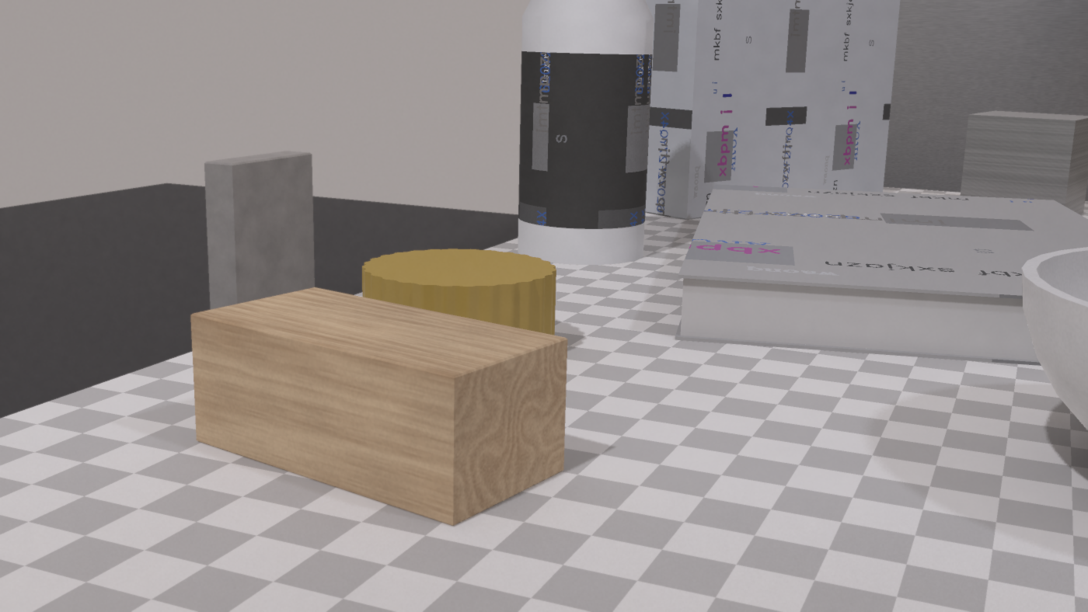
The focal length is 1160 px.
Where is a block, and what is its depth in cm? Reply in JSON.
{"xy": [382, 398], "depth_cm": 22.7}
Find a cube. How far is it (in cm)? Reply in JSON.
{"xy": [1026, 157], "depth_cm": 62.9}
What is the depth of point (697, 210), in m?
0.609
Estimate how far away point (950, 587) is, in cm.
20.2
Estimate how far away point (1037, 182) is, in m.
0.628
